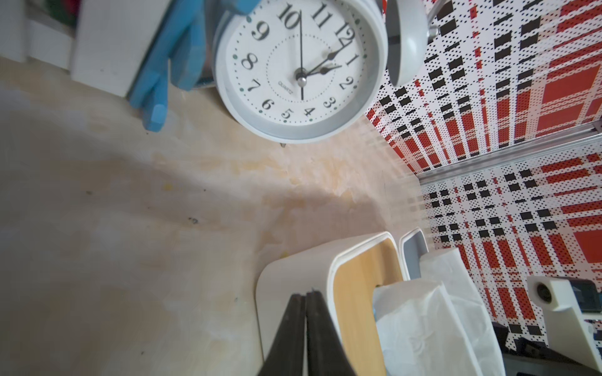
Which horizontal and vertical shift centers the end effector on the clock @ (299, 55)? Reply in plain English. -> About 0.3 cm left and 9.6 cm up.
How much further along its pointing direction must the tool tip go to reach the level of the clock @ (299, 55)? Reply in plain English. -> Something like 8.2 cm.
